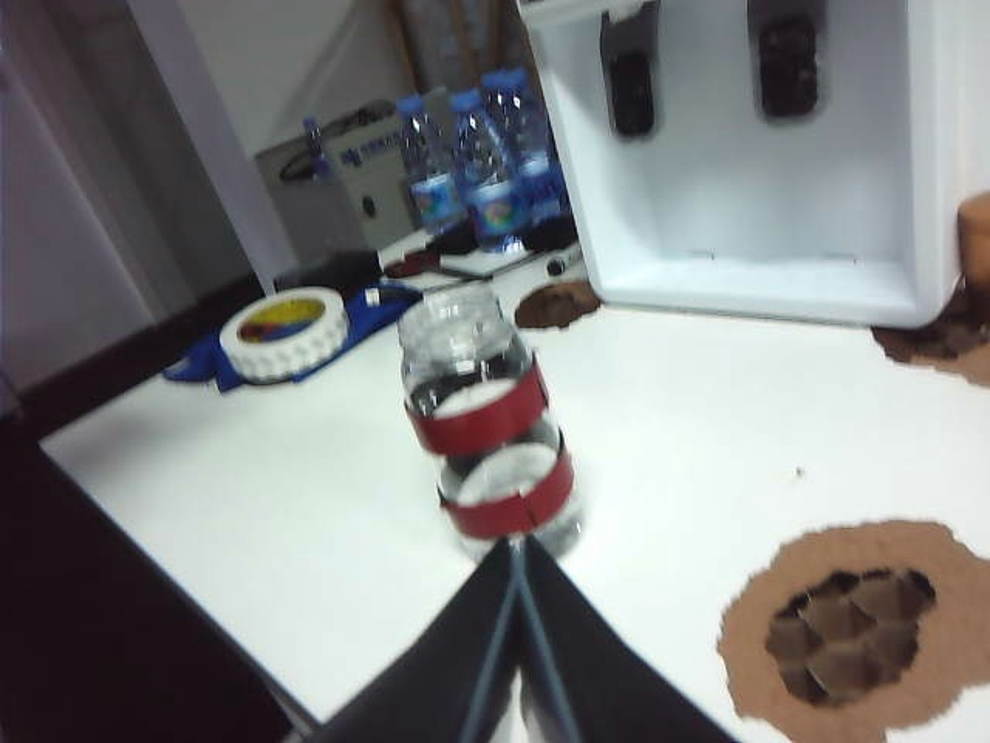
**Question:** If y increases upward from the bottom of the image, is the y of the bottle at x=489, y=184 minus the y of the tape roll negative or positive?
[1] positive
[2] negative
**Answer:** [1]

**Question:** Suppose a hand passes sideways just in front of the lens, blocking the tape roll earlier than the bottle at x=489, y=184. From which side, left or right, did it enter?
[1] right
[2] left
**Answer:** [2]

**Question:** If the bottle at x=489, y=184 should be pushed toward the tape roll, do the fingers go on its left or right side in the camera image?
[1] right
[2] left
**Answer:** [1]

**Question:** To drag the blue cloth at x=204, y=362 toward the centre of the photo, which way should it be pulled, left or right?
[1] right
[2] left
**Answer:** [1]

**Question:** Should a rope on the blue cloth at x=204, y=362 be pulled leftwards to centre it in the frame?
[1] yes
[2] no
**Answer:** [2]

